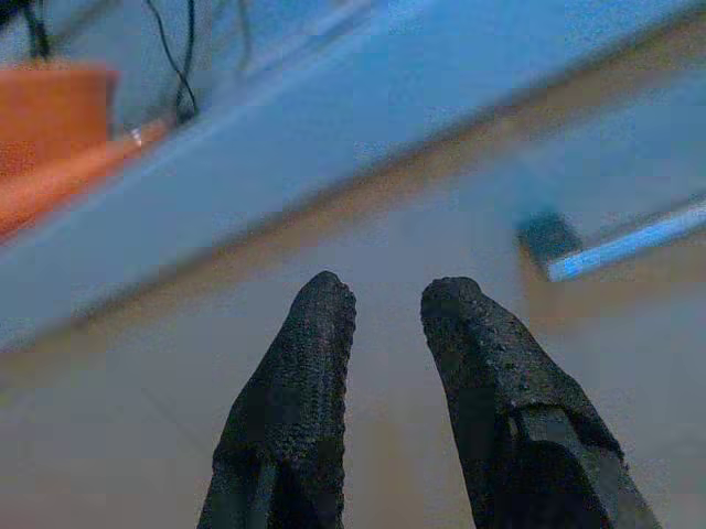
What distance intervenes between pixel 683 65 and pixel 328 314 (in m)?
0.136

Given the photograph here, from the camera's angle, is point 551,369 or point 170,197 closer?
point 551,369

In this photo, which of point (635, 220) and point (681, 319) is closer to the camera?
point (635, 220)

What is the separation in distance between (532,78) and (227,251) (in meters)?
0.127

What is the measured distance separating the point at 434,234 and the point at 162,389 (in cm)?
16.8

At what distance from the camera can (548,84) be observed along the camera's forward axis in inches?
5.56

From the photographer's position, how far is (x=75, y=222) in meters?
0.170

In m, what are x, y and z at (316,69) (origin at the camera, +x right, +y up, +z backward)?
(-0.012, 0.060, -0.137)

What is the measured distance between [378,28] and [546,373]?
0.355 feet

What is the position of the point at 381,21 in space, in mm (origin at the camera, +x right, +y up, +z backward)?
(7, 71, -129)

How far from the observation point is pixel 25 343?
0.219m

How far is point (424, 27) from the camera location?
128mm

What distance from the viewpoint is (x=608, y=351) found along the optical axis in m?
0.199

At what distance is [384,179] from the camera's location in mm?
162

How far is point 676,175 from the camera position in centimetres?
15.2

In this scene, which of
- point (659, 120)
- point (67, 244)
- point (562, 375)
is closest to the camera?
point (562, 375)

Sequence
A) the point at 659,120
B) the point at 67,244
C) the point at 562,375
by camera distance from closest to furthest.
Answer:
1. the point at 562,375
2. the point at 659,120
3. the point at 67,244

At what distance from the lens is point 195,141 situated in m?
0.152

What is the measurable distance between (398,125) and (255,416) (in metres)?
0.110

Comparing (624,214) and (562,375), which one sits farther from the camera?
(624,214)

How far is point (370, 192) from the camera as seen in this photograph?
0.165m

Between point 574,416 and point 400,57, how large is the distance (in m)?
0.110

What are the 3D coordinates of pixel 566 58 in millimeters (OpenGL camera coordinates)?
(63, 62, -133)
